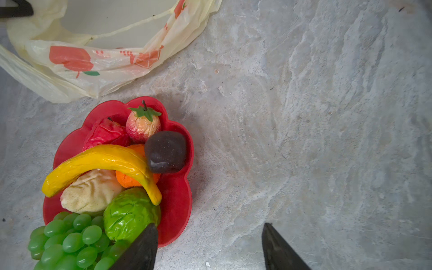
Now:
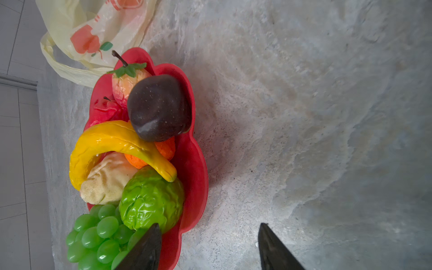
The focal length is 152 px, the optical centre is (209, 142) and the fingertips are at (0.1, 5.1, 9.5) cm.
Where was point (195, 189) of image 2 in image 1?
[171, 215]
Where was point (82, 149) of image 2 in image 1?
[87, 161]
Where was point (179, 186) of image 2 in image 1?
[159, 210]
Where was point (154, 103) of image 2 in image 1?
[170, 151]
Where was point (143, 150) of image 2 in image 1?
[145, 178]
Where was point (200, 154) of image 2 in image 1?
[189, 192]
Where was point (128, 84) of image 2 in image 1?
[143, 124]
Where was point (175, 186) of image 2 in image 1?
[157, 209]
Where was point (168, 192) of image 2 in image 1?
[152, 213]
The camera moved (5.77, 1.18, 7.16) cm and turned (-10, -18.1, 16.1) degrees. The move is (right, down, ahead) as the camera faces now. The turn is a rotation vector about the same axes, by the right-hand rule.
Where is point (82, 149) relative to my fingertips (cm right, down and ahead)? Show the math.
Same point in image 1: (87, 161)
Lens distortion: small
With the camera's turn undone = (87, 161) rotated by (10, 18.1, -16.1) degrees = (157, 155)
Shift in x = 157 - 82 = 75 px
Pixels from centre = 157 - 209 = -52 px
Depth = (focal length × move right - pixels from centre × move ahead) / shift = (152 × 5.77 - (-52) × 7.16) / 75 = (877.04 - (-372.32)) / 75 = 1249.36 / 75 = 16.7 cm
Right of the camera = (x - centre x) × depth / focal length = (82 - 209) × 16.7 / 152 = -14.0 cm
Down from the camera = (y - centre y) × depth / focal length = (149 - 142) × 16.7 / 152 = 0.8 cm
Offset = (right, down, depth) - fingertips = (-14.0, 0.8, 16.7) - (0.1, 5.1, 9.5) = (-14.1, -4.3, 7.2) cm
If I closed now, would that point be between the fingertips? no
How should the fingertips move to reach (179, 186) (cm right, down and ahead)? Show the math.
Same point in image 1: (159, 210)
Lens distortion: small
With the camera's turn undone = (159, 210) rotated by (10, 18.1, -16.1) degrees = (225, 182)
Shift in x = 225 - 179 = 46 px
Pixels from centre = 225 - 209 = 16 px
Depth = (focal length × move right - pixels from centre × move ahead) / shift = (152 × 5.77 - 16 × 7.16) / 46 = (877.04 - 114.56) / 46 = 762.48 / 46 = 16.6 cm
Right of the camera ≈ -3.2 cm
Down from the camera ≈ 4.5 cm
Offset = (right, down, depth) - fingertips = (-3.2, 4.5, 16.6) - (0.1, 5.1, 9.5) = (-3.3, -0.6, 7.1) cm
If I closed now, would that point be between the fingertips? no
